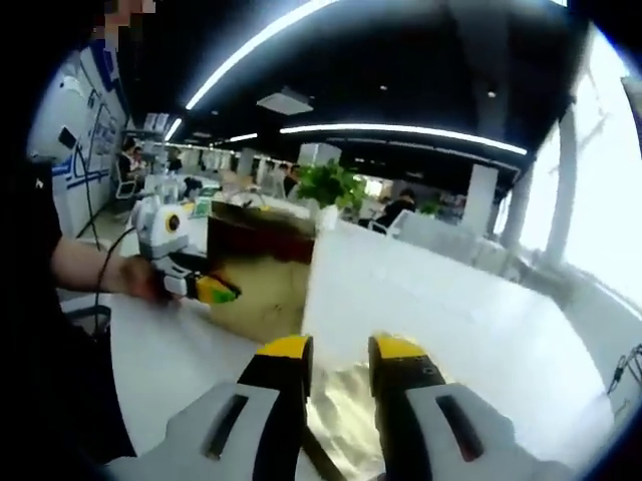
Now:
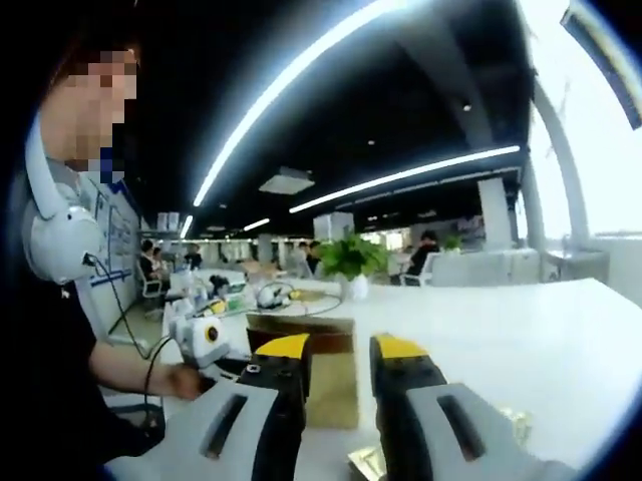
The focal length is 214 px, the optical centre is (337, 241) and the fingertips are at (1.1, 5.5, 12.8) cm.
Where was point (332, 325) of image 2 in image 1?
[299, 226]
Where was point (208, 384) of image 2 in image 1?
[159, 278]
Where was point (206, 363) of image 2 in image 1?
[160, 254]
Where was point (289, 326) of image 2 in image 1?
[254, 220]
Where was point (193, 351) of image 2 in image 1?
[150, 238]
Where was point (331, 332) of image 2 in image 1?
[294, 232]
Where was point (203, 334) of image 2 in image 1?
[164, 221]
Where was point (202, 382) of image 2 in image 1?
[153, 275]
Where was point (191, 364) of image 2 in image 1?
[146, 255]
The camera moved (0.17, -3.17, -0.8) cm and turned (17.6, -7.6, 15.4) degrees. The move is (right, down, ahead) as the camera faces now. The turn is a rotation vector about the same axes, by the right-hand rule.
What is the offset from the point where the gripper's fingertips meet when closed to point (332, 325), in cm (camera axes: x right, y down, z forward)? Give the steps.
In image 1: (299, 226)
Lens distortion: too large to triangulate
Depth by eye ≈ 21.0 cm
Right of the camera ≈ -0.6 cm
Down from the camera ≈ 8.8 cm
From the fingertips = (right, down, depth) − fingertips = (-0.6, 8.8, 21.0) − (1.1, 5.5, 12.8) = (-1.7, 3.3, 8.2) cm
Between the fingers? no
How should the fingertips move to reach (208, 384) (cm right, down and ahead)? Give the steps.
In image 1: (159, 278)
Lens distortion: too large to triangulate
Depth by eye ≈ 20.1 cm
Right of the camera ≈ -17.8 cm
Down from the camera ≈ 19.7 cm
From the fingertips = (right, down, depth) − fingertips = (-17.8, 19.7, 20.1) − (1.1, 5.5, 12.8) = (-18.9, 14.2, 7.3) cm
Between the fingers? no
